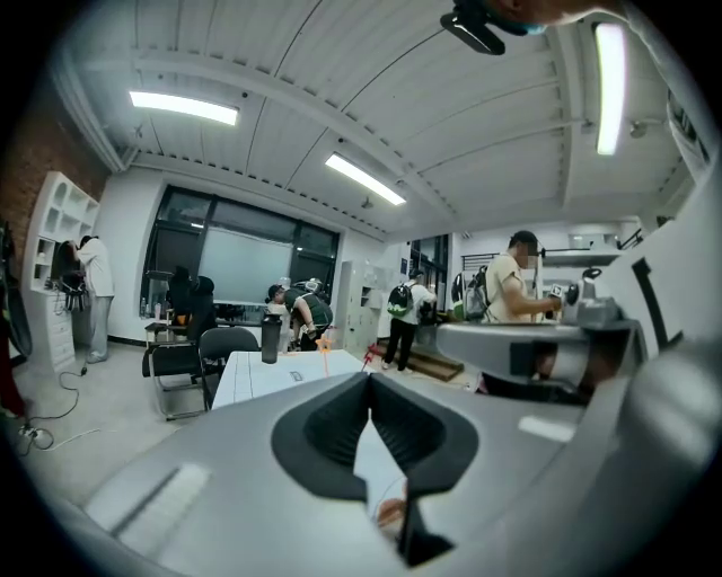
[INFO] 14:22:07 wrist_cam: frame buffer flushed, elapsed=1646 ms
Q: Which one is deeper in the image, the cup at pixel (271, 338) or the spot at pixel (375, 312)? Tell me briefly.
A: Looks like the spot at pixel (375, 312).
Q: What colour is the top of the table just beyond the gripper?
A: White
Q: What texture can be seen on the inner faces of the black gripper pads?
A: The inner faces of the black pads have fine ridges.
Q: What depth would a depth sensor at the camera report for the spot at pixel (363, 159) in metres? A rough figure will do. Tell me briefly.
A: Roughly 1.9 m from the viewpoint.
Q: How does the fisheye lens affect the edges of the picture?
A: They are curved and distorted, with dark corners.
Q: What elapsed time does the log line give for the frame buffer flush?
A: 1646 ms
